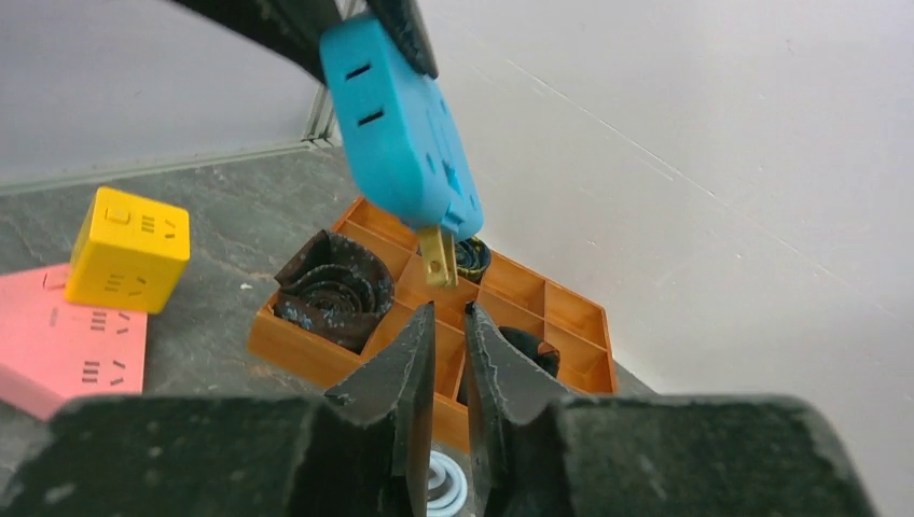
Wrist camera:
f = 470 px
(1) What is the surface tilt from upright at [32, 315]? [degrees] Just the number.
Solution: 80
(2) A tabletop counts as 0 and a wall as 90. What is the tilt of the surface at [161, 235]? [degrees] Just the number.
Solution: 15
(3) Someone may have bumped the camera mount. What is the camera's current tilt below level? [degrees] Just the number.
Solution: 32
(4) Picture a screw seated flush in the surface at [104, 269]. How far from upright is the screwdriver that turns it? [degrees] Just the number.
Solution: 89
